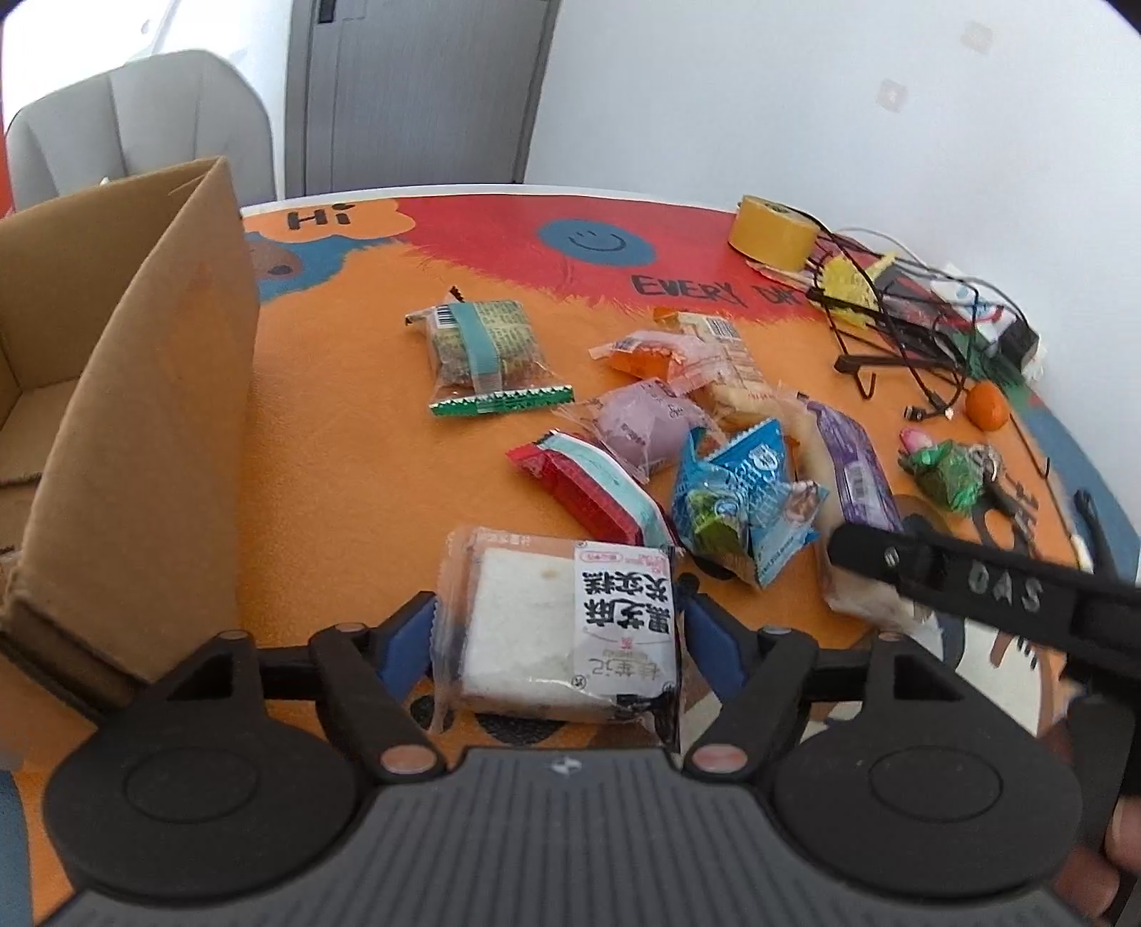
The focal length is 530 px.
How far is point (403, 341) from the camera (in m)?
0.255
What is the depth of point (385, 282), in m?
0.292
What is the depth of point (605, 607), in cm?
13.4
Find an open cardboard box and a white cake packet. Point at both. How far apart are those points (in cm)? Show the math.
Open cardboard box: pixel (143, 428), depth: about 8.4 cm
White cake packet: pixel (564, 628), depth: about 12.9 cm
Difference in the image plane: about 9.9 cm
Depth difference = 12.9 - 8.4 = 4.5 cm
Total distance = sqrt(difference in the image plane^2 + depth difference^2) = sqrt(9.9^2 + 4.5^2) = 10.9 cm
